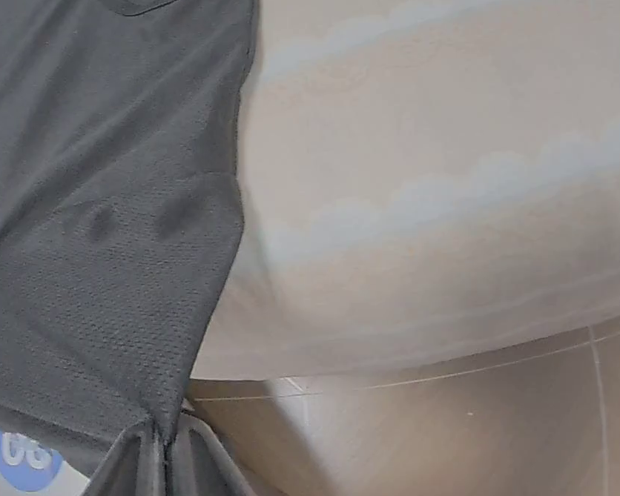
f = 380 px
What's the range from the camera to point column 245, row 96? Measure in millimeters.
152
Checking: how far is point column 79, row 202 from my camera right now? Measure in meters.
0.136
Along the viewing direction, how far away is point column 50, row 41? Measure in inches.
6.8
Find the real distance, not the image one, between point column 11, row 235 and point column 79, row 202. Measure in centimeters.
4.2
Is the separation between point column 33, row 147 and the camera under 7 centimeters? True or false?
false
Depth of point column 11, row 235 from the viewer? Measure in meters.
0.137
